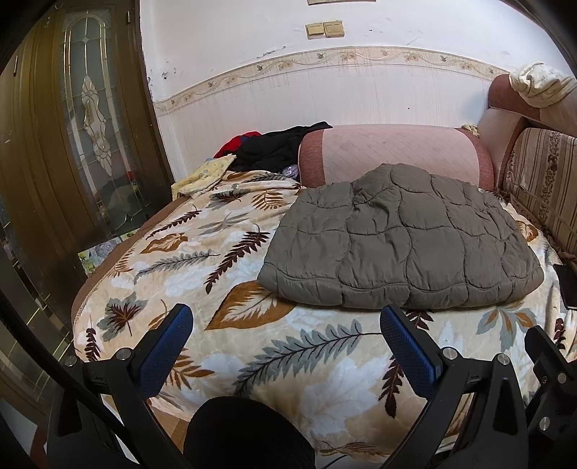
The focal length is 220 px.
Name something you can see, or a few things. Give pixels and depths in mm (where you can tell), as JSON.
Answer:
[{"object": "grey quilted jacket", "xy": [400, 242], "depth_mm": 297}, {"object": "wooden glazed door", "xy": [89, 126]}, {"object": "leaf-print blanket", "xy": [201, 253], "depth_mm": 535}, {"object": "pink bolster", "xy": [393, 152], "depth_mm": 680}]

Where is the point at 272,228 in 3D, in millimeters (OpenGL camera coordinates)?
(-38, 34, -584)

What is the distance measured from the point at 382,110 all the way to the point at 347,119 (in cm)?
17.7

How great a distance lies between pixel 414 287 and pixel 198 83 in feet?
4.416

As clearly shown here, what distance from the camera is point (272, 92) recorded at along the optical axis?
910 millimetres

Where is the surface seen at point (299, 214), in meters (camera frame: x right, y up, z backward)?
(0.024, 0.053, -0.443)

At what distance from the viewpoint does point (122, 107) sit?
79.2 cm

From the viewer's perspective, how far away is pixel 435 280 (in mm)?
251

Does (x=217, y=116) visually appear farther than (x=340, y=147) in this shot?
Yes

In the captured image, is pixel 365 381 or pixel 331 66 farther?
pixel 331 66

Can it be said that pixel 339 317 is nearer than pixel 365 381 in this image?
No

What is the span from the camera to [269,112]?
972 millimetres

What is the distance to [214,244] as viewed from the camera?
54.2cm

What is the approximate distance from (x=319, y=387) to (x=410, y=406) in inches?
4.82

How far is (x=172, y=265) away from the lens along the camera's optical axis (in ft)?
1.653

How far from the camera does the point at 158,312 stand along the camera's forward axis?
0.372m

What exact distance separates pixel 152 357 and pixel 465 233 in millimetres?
409

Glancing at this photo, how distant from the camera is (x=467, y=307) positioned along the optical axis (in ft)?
0.880
